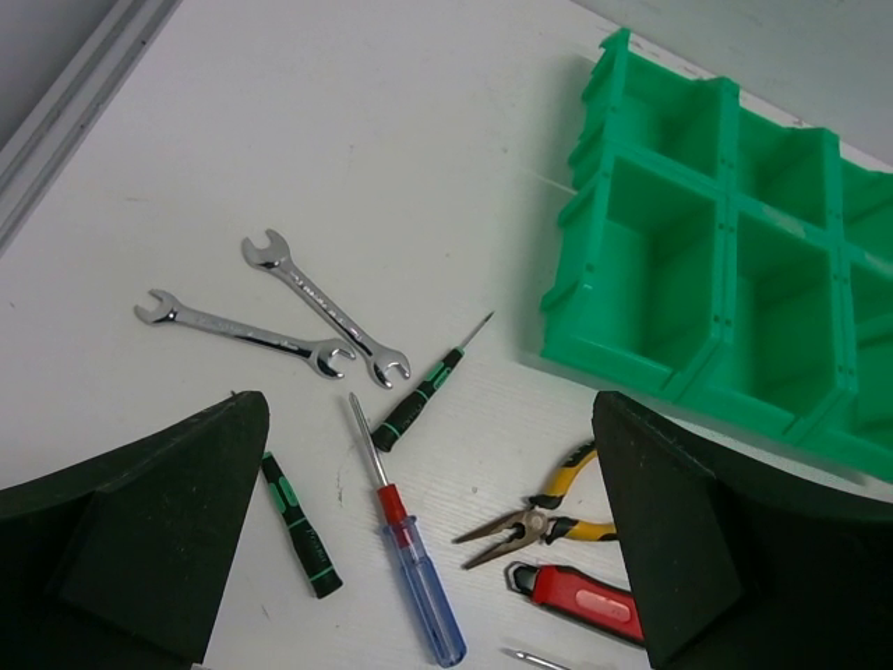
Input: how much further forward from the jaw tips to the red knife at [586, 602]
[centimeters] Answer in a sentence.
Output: Ignoring sideways offset, the red knife at [586, 602] is ahead of the fingertips along the tool axis by 1.5 centimetres.
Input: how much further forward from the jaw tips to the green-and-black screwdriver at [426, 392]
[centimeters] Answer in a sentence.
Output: Ignoring sideways offset, the green-and-black screwdriver at [426, 392] is ahead of the fingertips along the tool axis by 13.9 centimetres.
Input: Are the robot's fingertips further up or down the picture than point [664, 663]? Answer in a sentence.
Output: The robot's fingertips are further up in the picture.
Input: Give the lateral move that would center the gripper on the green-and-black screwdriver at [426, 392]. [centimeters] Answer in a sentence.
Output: Centering the tool tip on the green-and-black screwdriver at [426, 392] calls for a sideways translation of 1.1 centimetres to the left.
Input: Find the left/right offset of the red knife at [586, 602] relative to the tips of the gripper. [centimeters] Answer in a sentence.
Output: The side offset from the fingertips to the red knife at [586, 602] works out to 10.0 centimetres to the right.
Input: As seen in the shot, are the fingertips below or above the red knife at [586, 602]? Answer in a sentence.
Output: In the shot, the fingertips are above the red knife at [586, 602].
